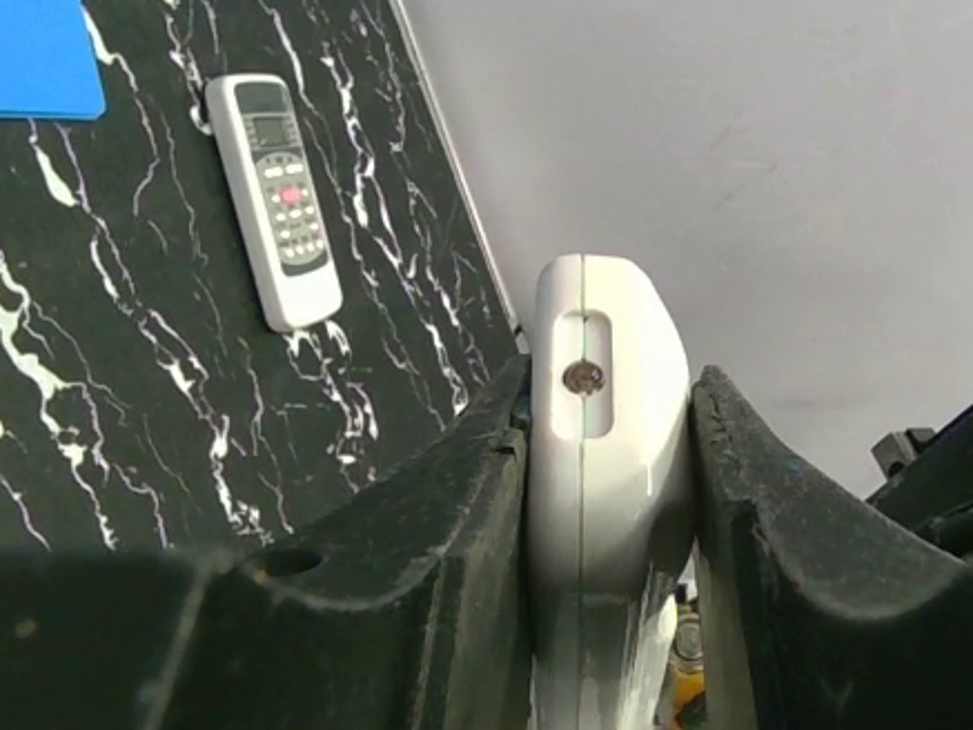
- Give an estimate of the overall length of the white remote control seen at (250, 103).
- about 5.3 inches
- What's the camera's distance to the white remote control seen at (250, 103)?
- about 19.4 inches
